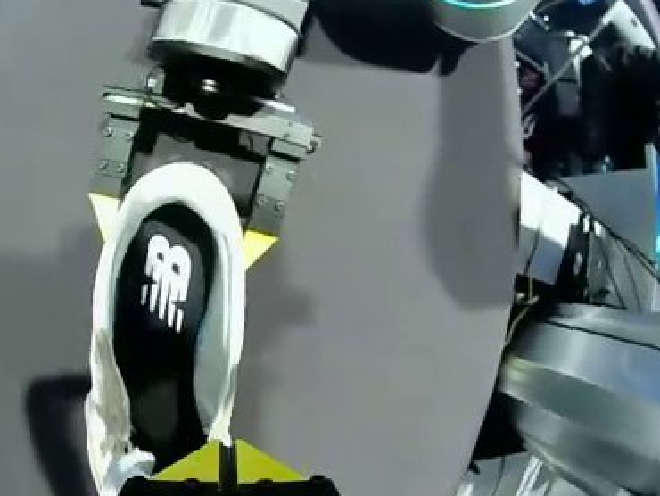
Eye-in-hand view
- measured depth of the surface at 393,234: 13 inches
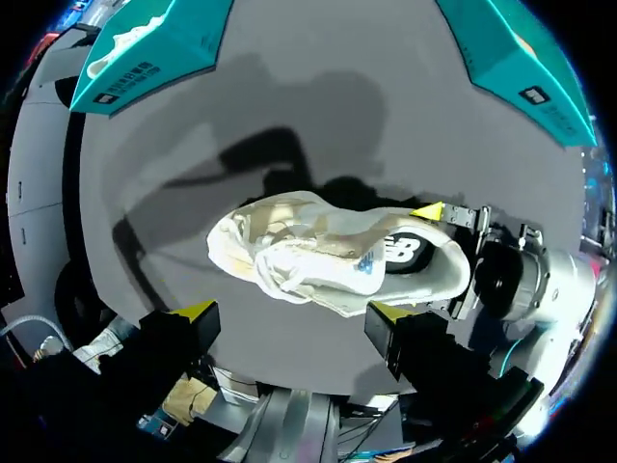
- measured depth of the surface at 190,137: 10 inches
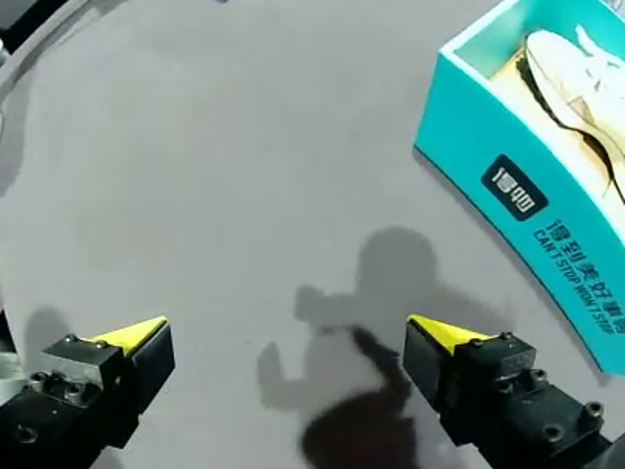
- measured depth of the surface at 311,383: 11 inches
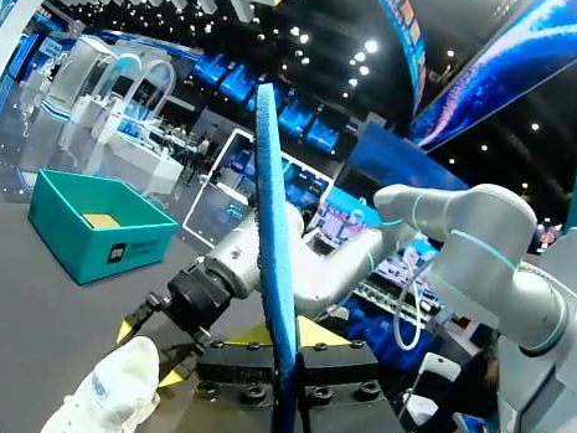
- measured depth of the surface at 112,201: 31 inches
